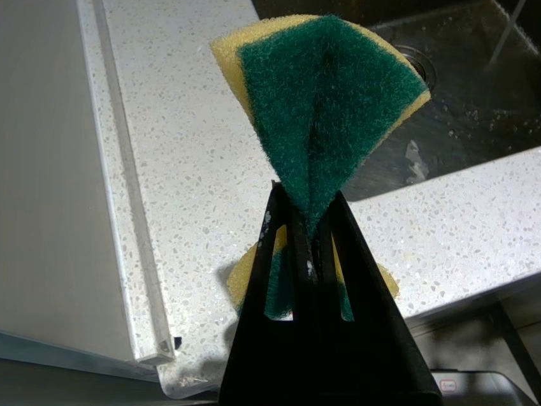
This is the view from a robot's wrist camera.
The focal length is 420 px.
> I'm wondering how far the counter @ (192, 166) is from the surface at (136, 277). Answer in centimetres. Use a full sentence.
The straight-line distance between the surface at (136, 277) and the counter @ (192, 166) is 10.6 centimetres.
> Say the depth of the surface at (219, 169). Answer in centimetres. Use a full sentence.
The surface at (219, 169) lies at roughly 33.0 centimetres from the camera.
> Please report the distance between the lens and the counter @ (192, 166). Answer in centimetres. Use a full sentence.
The camera sees the counter @ (192, 166) at a depth of 33.0 centimetres.
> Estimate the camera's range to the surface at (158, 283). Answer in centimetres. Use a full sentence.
The surface at (158, 283) sits 29.2 centimetres from the camera.
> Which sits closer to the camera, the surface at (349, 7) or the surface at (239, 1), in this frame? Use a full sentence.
Depth-wise, of the surface at (349, 7) and the surface at (239, 1), the nearer is the surface at (239, 1).
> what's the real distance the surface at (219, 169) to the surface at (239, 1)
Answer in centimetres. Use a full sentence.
distance from the surface at (219, 169) to the surface at (239, 1) is roughly 19.8 centimetres
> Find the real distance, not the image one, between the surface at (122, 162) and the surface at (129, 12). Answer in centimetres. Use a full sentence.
The distance from the surface at (122, 162) to the surface at (129, 12) is 19.6 centimetres.
